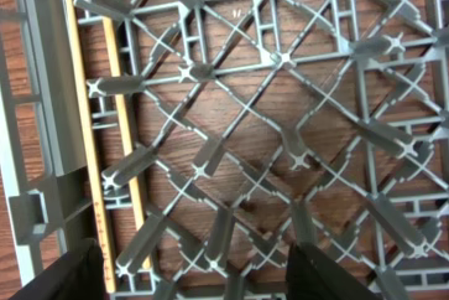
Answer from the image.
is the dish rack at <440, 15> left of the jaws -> No.
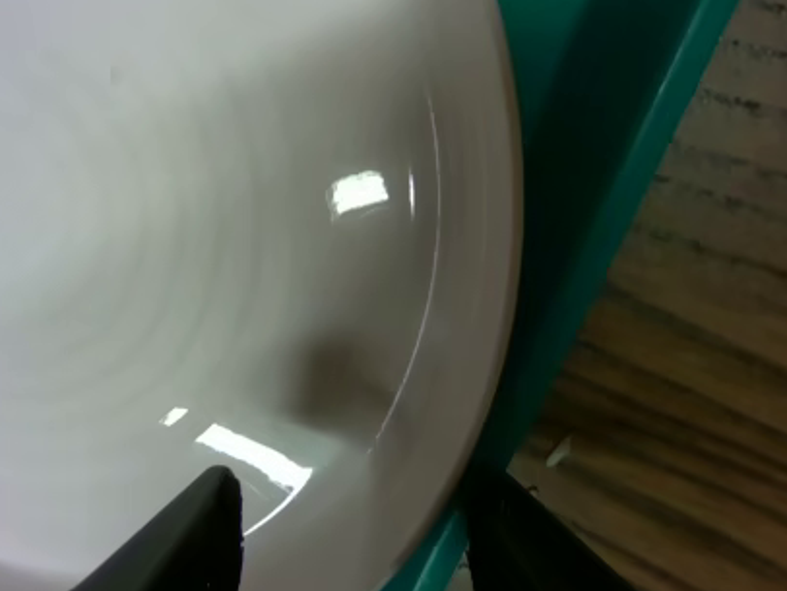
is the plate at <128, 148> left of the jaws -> Yes.
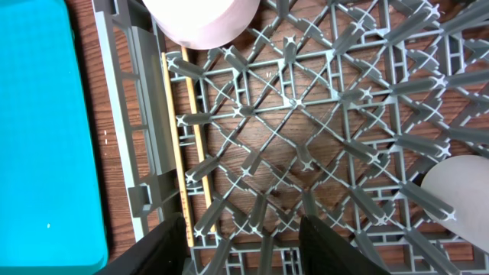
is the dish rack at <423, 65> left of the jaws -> No.
